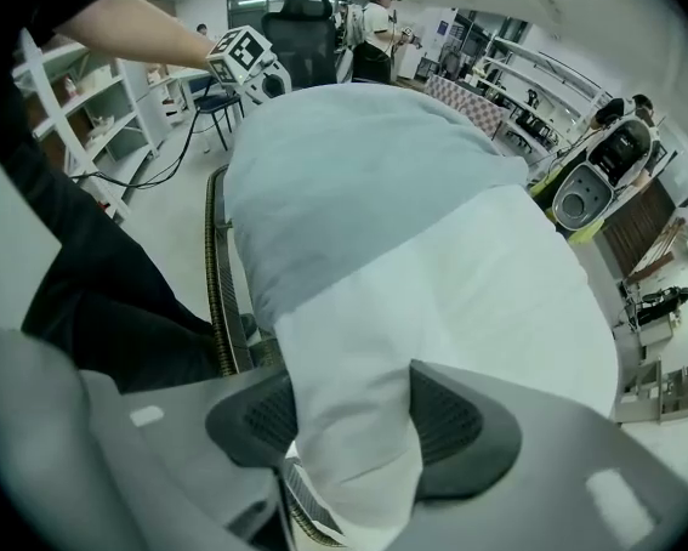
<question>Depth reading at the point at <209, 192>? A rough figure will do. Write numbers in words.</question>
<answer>two hundred eighty millimetres</answer>
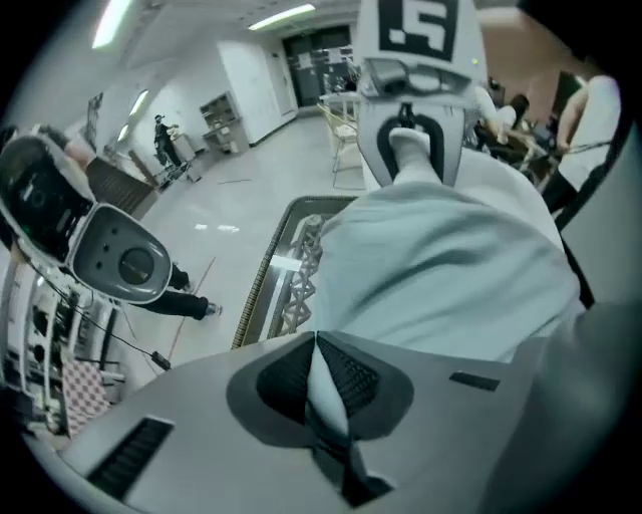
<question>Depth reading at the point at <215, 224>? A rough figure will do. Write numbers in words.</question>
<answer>one thousand four hundred eighty-six millimetres</answer>
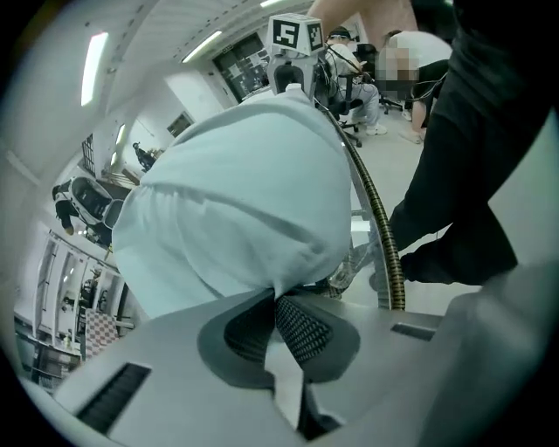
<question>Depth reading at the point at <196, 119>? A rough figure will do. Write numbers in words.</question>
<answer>two thousand six hundred twenty millimetres</answer>
